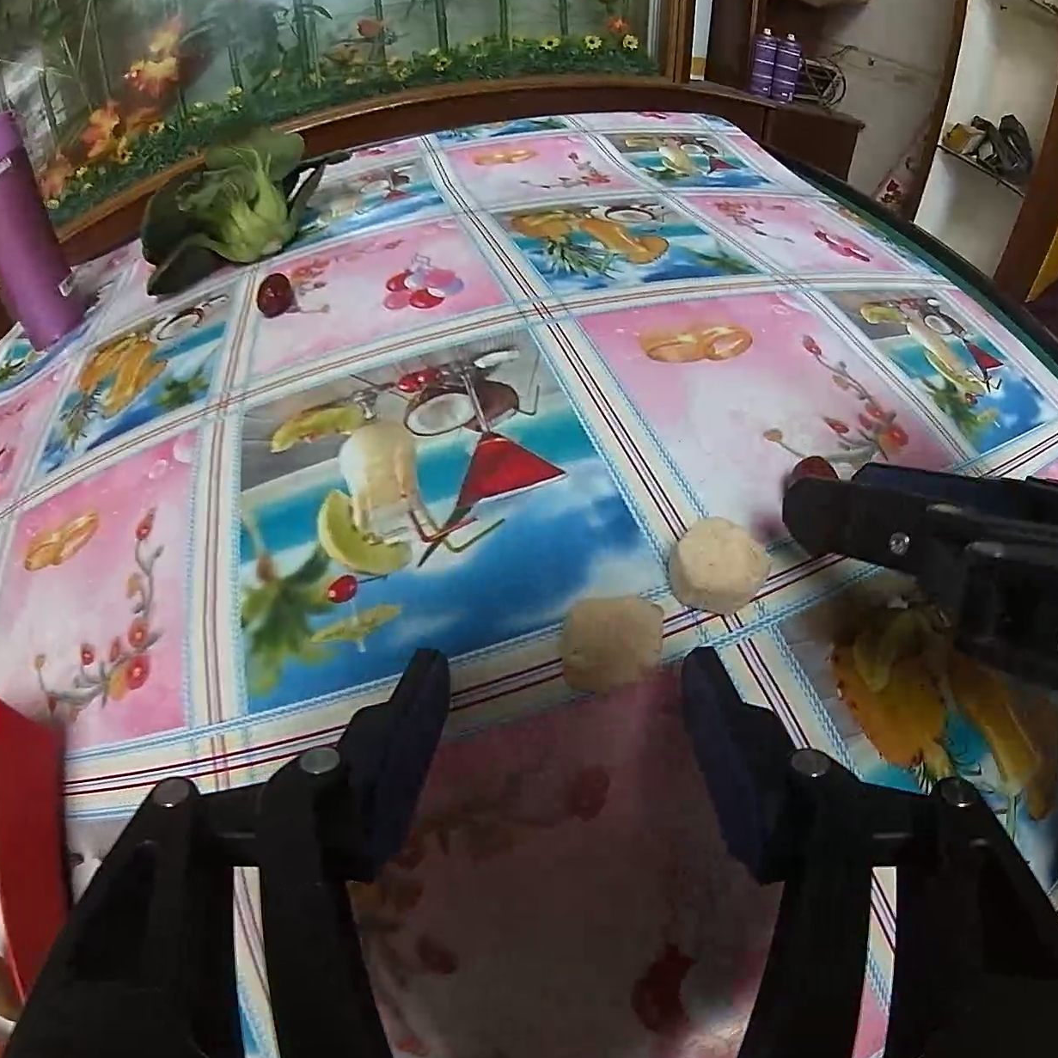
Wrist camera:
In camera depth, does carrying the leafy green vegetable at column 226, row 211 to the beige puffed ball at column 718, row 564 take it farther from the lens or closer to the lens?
Closer.

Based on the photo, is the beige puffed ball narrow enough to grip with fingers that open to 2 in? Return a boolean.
True

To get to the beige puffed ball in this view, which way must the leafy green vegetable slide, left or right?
Right.

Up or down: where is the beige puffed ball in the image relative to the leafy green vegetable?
Down.

